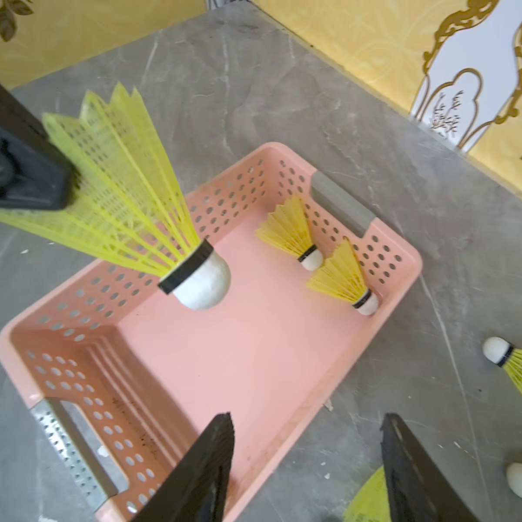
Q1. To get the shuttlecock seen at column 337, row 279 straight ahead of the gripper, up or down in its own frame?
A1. Down

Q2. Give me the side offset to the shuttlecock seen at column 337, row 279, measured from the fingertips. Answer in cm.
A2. Right 3.7 cm

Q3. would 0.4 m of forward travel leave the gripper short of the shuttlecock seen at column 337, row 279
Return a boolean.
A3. False

